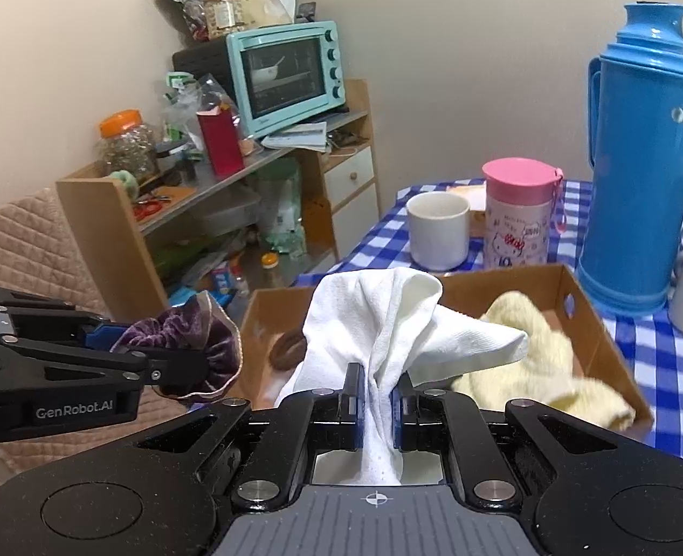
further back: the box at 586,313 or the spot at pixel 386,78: the spot at pixel 386,78
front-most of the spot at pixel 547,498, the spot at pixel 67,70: the spot at pixel 547,498
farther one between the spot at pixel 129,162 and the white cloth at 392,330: the spot at pixel 129,162
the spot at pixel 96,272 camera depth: 85.1 centimeters
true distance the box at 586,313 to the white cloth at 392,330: 29.3 centimeters
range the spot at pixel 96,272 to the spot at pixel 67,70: 53.1 centimeters
